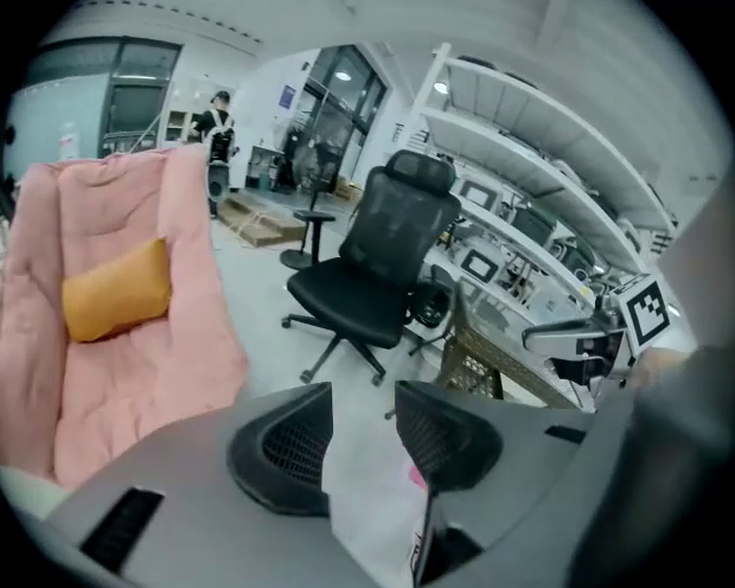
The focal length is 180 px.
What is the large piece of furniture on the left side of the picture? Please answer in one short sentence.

It is a pink padded armchair.

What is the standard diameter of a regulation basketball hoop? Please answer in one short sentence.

A regulation basketball hoop has an inside diameter of 18 inches, or about 46 centimetres.

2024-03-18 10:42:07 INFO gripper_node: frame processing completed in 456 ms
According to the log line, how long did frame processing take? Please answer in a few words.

456 ms.

quick q: the point at column 330, row 452 under 0.9 meters from the cam?

Yes.

Along the viewing direction, how far away is the point at column 281, row 281?

It's 1.328 meters away.

Quick one: depth of the black office chair at column 368, row 277?

That's 0.905 meters.

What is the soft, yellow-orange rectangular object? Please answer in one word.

Pillow.

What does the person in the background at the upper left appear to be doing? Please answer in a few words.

Standing, wearing a backpack.

